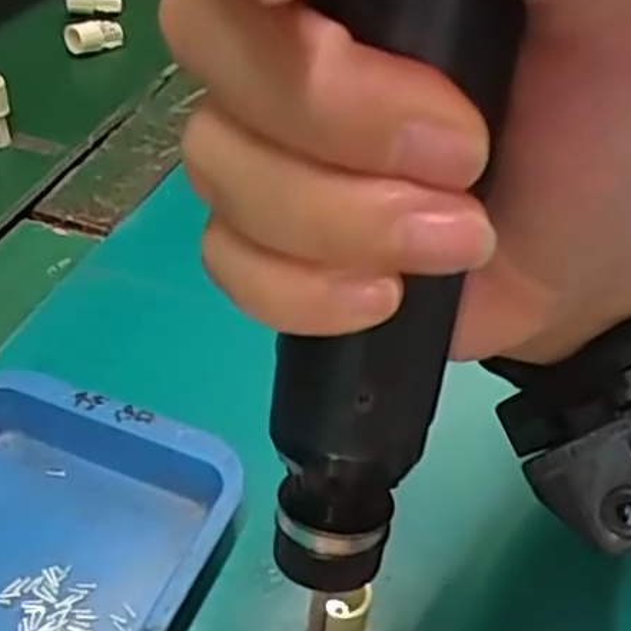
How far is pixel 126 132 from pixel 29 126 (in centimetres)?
15.2

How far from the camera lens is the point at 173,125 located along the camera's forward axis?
519 mm

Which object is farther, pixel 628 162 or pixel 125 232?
pixel 125 232

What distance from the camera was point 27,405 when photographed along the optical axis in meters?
0.324

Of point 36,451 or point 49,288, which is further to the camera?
point 49,288

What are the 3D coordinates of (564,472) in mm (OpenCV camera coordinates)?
(54, 34, 175)

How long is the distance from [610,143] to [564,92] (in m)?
0.011

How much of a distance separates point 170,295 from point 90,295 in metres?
0.037

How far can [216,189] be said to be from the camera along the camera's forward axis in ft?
0.456

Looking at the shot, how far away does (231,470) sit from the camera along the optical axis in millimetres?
301

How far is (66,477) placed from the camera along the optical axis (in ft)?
1.049

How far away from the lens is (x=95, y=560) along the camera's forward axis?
0.292m

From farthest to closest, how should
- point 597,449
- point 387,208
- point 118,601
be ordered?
point 118,601 → point 597,449 → point 387,208

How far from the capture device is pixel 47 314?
1.252 ft

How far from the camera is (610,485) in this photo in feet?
0.560

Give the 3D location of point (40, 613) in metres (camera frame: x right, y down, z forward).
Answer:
(-0.094, 0.101, 0.275)

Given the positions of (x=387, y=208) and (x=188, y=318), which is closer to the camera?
(x=387, y=208)

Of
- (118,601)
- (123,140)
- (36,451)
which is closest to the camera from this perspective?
(118,601)

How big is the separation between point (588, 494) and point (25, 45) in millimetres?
546

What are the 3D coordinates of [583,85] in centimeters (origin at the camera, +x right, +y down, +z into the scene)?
(4.0, -3.4, 12.5)

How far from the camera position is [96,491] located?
318 millimetres

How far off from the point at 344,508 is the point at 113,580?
0.506 feet

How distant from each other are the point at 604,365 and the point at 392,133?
96 mm
